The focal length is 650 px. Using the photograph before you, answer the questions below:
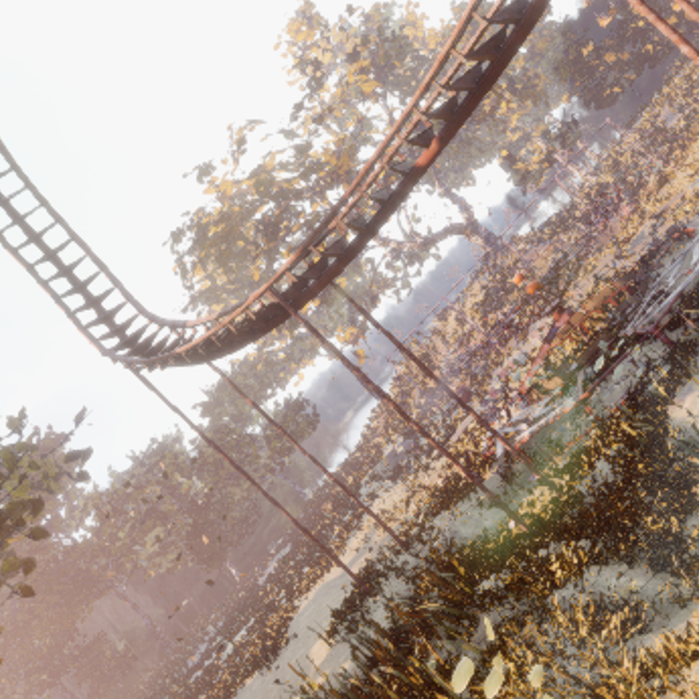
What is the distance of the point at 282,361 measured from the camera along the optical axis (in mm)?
75552

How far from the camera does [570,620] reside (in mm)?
10262

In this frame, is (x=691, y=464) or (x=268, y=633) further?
(x=268, y=633)

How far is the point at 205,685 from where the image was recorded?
38.1 metres

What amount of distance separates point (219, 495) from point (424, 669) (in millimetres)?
52313

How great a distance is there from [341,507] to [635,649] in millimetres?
40200

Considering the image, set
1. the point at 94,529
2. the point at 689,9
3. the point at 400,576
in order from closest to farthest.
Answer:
1. the point at 689,9
2. the point at 400,576
3. the point at 94,529

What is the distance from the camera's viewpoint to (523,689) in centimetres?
962

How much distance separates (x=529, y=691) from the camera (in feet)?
31.1

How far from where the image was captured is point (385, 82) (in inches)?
2508

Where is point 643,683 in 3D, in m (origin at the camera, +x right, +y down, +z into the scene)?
(3.34, 3.77, 7.23)

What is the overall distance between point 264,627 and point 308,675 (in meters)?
15.3

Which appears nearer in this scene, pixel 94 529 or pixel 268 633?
pixel 268 633

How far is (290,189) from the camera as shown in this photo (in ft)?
160

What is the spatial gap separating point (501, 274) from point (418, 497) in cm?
2814

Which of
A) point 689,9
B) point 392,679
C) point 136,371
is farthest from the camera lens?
point 136,371

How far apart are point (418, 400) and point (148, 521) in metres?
31.1

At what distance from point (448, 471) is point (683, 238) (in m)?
14.7

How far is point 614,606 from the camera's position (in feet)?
34.0

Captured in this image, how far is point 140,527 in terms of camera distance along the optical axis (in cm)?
6766

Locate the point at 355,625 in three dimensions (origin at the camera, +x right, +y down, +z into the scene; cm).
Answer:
(28, 911, 2173)

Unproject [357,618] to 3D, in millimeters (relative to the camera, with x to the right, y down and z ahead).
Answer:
(354, 9042, 22038)

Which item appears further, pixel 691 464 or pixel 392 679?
pixel 392 679
